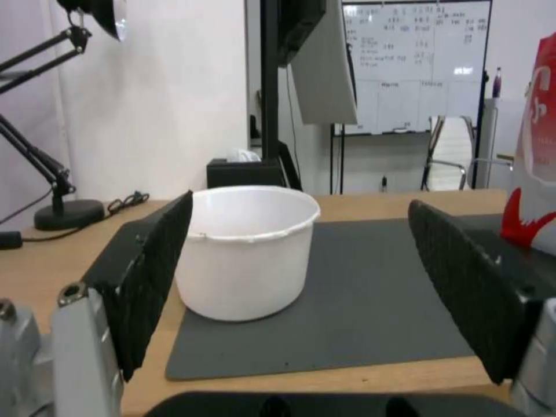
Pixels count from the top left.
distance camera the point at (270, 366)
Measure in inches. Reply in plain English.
From the lens, the point at (270, 366) is about 11.2 inches away.
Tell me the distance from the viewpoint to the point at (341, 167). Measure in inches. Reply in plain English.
Along the camera's viewing axis, the point at (341, 167) is 90.0 inches out.
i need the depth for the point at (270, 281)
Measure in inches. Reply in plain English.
Looking through the camera, the point at (270, 281) is about 13.2 inches away.
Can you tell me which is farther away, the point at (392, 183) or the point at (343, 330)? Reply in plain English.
Of the two, the point at (392, 183) and the point at (343, 330), the farther is the point at (392, 183).
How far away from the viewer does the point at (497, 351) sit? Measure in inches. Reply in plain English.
The depth of the point at (497, 351) is 3.1 inches.
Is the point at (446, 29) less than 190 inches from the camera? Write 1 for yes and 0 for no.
1
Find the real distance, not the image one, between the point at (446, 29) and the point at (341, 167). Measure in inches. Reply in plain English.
Going straight from the point at (446, 29) to the point at (341, 167) covers 64.8 inches.
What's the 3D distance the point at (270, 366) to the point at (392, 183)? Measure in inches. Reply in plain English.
Taking depth into account, the point at (270, 366) and the point at (392, 183) are 126.7 inches apart.
